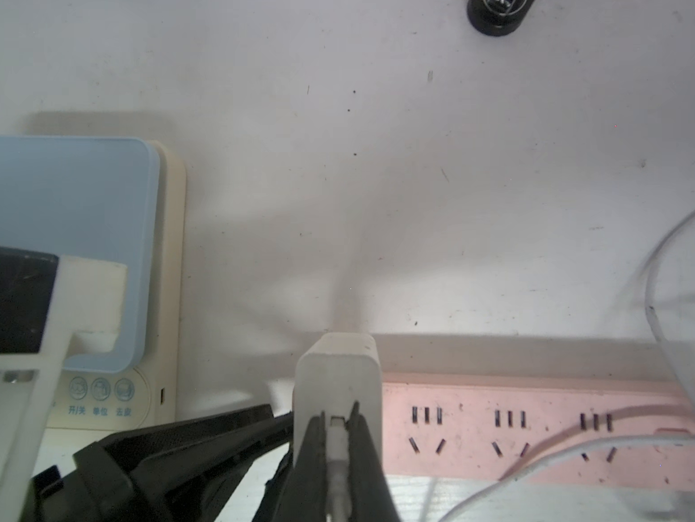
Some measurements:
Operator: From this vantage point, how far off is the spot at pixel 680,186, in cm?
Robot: About 19.3 cm from the camera.
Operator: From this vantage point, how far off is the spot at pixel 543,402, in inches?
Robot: I'd say 6.2 in.
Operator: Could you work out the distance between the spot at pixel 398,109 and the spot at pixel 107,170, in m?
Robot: About 0.182 m.
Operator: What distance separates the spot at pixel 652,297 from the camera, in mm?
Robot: About 187 mm.
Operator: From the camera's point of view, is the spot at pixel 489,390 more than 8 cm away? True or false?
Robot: true
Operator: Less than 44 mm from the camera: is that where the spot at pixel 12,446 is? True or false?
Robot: false
